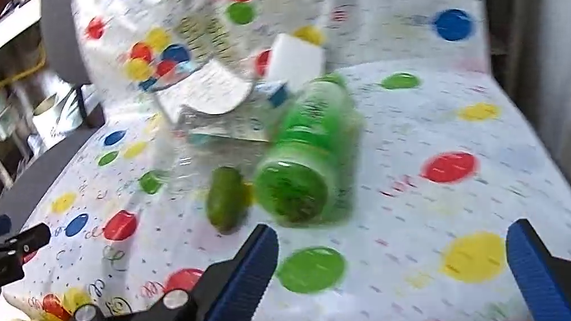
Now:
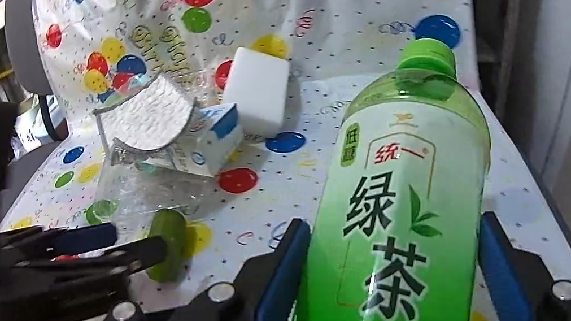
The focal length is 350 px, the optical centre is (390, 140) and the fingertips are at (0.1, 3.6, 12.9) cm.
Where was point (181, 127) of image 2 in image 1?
[242, 97]
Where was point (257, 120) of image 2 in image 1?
[301, 96]
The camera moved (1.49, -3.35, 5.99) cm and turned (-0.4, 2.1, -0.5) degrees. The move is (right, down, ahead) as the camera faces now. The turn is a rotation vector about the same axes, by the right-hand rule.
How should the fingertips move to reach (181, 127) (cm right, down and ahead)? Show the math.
Same point in image 1: (242, 97)
Lens distortion: too large to triangulate
Depth by eye ≈ 24.0 cm
Right of the camera ≈ -16.5 cm
Down from the camera ≈ -1.0 cm
From the fingertips = (right, down, depth) - fingertips = (-16.5, -1.0, 24.0) - (0.1, 3.6, 12.9) = (-16.6, -4.6, 11.1) cm
Between the fingers? no
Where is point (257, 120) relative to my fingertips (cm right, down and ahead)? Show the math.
Same point in image 1: (301, 96)
Lens distortion: too large to triangulate
Depth by eye ≈ 34.2 cm
Right of the camera ≈ -13.7 cm
Down from the camera ≈ -2.1 cm
From the fingertips = (right, down, depth) - fingertips = (-13.7, -2.1, 34.2) - (0.1, 3.6, 12.9) = (-13.8, -5.7, 21.3) cm
Between the fingers? no
